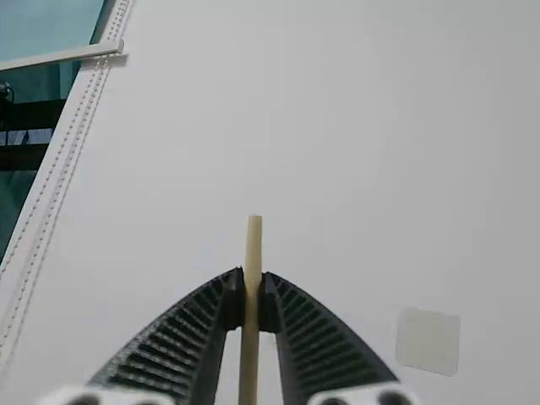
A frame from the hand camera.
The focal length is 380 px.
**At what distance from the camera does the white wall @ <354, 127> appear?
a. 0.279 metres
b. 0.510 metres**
b

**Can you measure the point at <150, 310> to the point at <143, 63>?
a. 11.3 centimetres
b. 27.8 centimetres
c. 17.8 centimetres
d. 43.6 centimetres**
d

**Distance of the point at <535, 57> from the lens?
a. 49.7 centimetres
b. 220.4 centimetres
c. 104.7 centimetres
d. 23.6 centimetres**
a

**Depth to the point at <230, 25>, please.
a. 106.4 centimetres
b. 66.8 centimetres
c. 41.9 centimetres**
b

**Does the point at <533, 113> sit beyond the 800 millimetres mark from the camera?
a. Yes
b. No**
b

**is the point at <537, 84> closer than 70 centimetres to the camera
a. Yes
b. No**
a

